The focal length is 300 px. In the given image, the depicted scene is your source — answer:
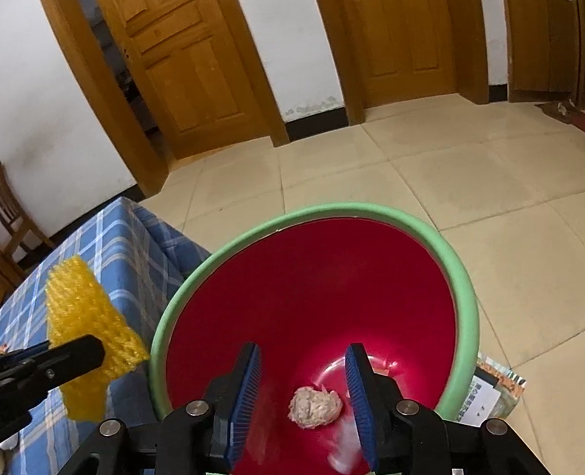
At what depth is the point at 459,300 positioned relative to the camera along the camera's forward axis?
0.15 m

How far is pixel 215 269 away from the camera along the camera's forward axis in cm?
27.5

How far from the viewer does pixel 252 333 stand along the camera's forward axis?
1.043 ft

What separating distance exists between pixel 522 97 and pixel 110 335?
2361 millimetres

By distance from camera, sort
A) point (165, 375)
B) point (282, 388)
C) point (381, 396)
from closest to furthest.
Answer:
point (381, 396) → point (165, 375) → point (282, 388)

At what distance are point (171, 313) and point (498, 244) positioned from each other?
3.020 feet

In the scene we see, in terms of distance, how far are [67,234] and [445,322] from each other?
98.03 inches

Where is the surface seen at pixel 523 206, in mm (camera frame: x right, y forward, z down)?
(831, 850, -144)

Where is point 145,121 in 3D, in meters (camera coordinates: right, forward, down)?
(-1.126, 1.984, -0.919)

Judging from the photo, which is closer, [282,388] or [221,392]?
[221,392]

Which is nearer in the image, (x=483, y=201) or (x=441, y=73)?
(x=483, y=201)

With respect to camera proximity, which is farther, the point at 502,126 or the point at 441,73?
the point at 441,73

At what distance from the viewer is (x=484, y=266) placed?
74.0 centimetres

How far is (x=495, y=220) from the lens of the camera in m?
0.84

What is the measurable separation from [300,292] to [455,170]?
1071 millimetres

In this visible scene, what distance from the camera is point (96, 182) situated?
1652 mm

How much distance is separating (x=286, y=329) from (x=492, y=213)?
2.948 feet

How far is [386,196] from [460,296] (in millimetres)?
990

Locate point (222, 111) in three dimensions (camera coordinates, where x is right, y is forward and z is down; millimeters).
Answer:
(-445, 1759, -809)

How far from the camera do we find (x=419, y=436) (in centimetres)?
5.7

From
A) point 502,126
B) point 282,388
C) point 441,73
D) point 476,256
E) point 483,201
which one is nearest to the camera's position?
point 282,388

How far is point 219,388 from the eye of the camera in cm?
8.4

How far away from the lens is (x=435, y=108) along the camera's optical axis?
1.55 metres
